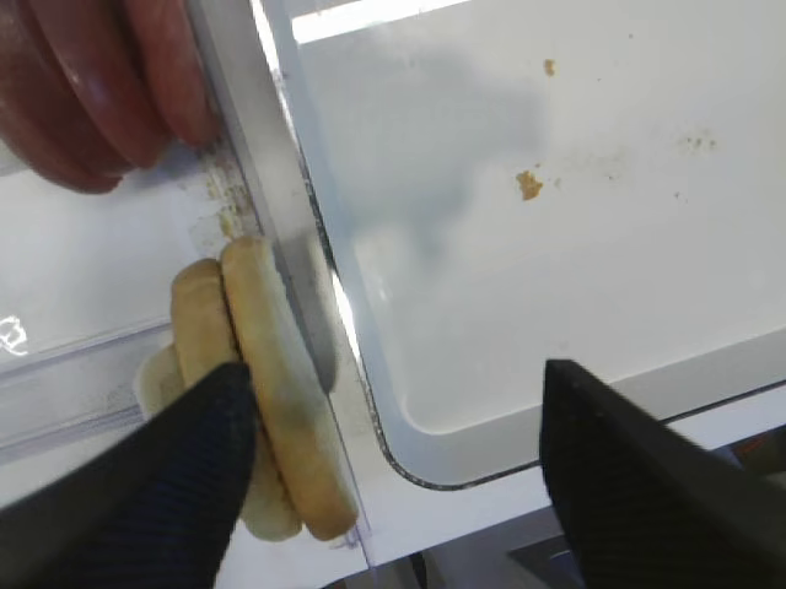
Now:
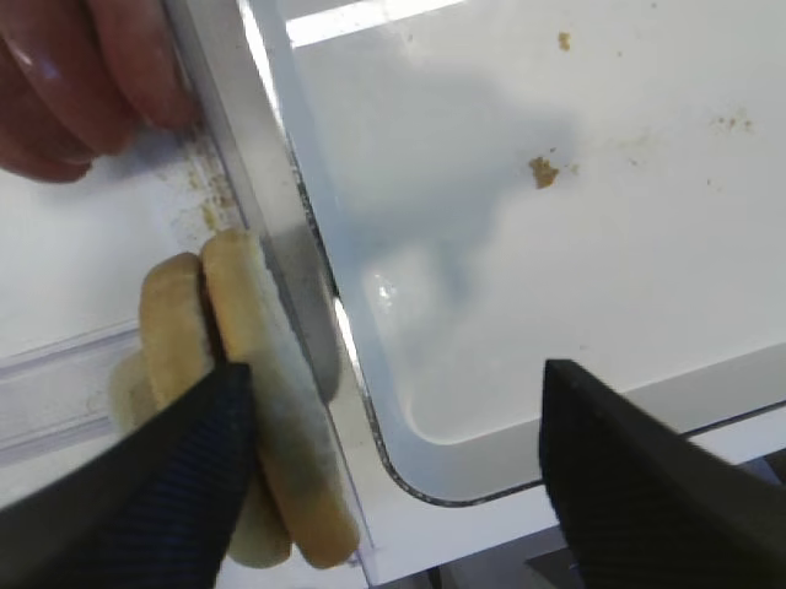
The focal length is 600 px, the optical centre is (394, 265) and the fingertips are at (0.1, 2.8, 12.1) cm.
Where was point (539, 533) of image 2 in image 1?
[524, 515]
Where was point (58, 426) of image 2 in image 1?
[81, 418]
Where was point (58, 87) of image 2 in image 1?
[105, 110]
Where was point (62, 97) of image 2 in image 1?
[109, 119]
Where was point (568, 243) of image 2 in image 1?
[549, 249]
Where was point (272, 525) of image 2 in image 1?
[283, 502]
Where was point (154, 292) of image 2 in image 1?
[184, 294]
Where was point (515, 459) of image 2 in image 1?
[504, 447]
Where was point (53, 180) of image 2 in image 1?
[91, 191]
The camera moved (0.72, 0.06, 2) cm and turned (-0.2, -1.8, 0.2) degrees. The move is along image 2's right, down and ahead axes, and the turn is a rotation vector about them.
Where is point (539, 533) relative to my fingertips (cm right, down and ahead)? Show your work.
Match in image 1: (524, 515)
Lens distortion: small
With the camera's turn undone = (524, 515) rotated by (0.2, 1.8, -0.2) degrees = (545, 514)
Parallax in y = 514 - 533 = -19 px
Pixels from centre = 514 - 265 = 249 px
Depth = (focal length × move down - pixels from centre × move ahead) / parallax = (600 × 0.06 - 249 × 2) / (-19) = (36 - 498) / (-19) = -462 / (-19) = 24.3 cm
Right of the camera ≈ 5.8 cm
Down from the camera ≈ 10.7 cm
Offset = (right, down, depth) - fingertips = (5.8, 10.7, 24.3) - (0.1, 2.8, 12.1) = (5.7, 7.9, 12.2) cm
Between the fingers? no
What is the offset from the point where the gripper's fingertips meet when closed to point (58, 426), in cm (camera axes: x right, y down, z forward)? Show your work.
Match in image 1: (81, 418)
Lens distortion: small
With the camera's turn undone = (81, 418) rotated by (0.2, 1.8, -0.2) degrees = (105, 414)
Parallax in x = 105 - 58 = 47 px
Pixels from centre = 105 - 394 = -289 px
Depth = (focal length × move right - pixels from centre × move ahead) / parallax = (600 × 0.72 - (-289) × 2) / 47 = (432 - (-578)) / 47 = 1010 / 47 = 21.5 cm
Right of the camera ≈ -11.9 cm
Down from the camera ≈ 5.7 cm
Offset = (right, down, depth) - fingertips = (-11.9, 5.7, 21.5) - (0.1, 2.8, 12.1) = (-12.0, 2.9, 9.4) cm
Between the fingers? no
